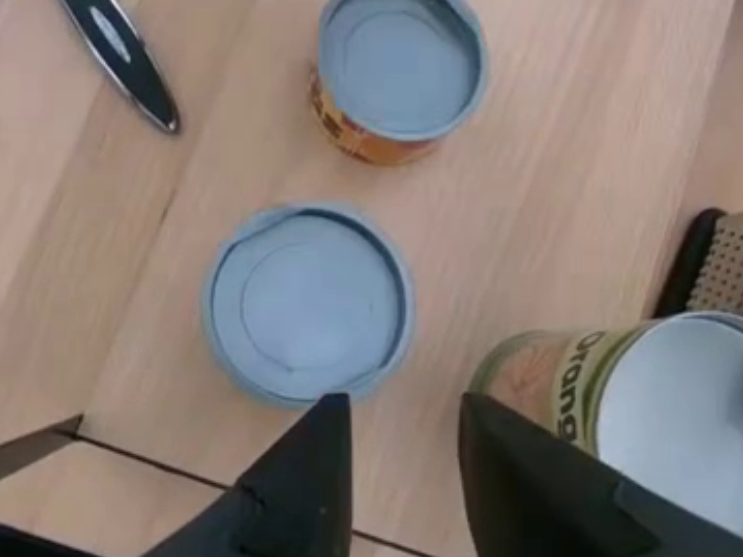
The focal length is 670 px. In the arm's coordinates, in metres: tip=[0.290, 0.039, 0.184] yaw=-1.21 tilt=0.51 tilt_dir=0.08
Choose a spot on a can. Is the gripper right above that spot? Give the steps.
Can: at (400, 73)
Where the gripper would land: (306, 411)
Error right in the picture ~ 0.028 m
Error up in the picture ~ 0.124 m
Picture right, in the arm's axes = (cos(yaw), sin(yaw)) = (cos(-1.21), sin(-1.21)) = (0.353, -0.936)
Picture up, in the arm's axes = (-sin(yaw), cos(yaw)) = (0.936, 0.353)
Move = error right * picture right + error up * picture up = 0.028 * (0.353, -0.936) + 0.124 * (0.936, 0.353) = (0.126, 0.018) m
Goal = tip + move = (0.290, 0.039) + (0.126, 0.018) = (0.416, 0.057) m
Length of the move = sqrt(0.126**2 + 0.018**2) = 0.127 m
Lined up (within 0.02 m)? 0.127 >= 0.02, so no
